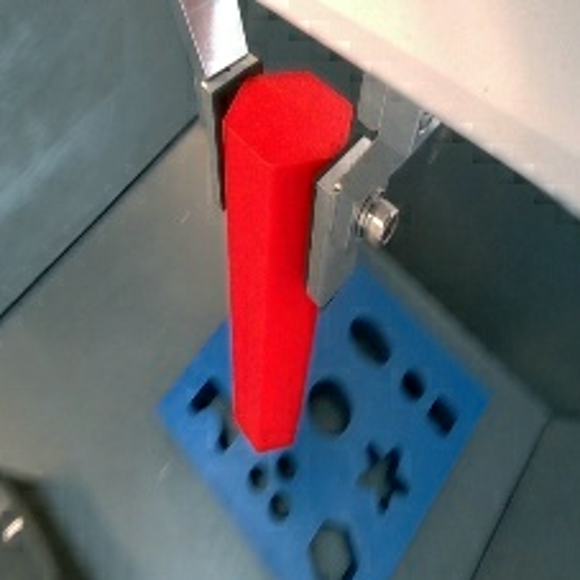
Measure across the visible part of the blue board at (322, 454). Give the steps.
Real size ≈ 23.7 cm
Edge pixels: (234, 518), (454, 361)
Size in pixels = √((454 - 234)² + (518 - 361)²) = 270 px
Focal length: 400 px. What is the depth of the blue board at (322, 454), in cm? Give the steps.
Depth = focal length · real size / size in pixels = 400 · 23.7 / 270 = 35.1 cm
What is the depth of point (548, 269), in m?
0.350
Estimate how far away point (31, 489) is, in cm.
40.0
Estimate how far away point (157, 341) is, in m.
0.461
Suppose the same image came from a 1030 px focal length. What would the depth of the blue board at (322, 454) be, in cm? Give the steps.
Depth = focal length · real size / size in pixels = 1030 · 23.7 / 270 = 90.4 cm
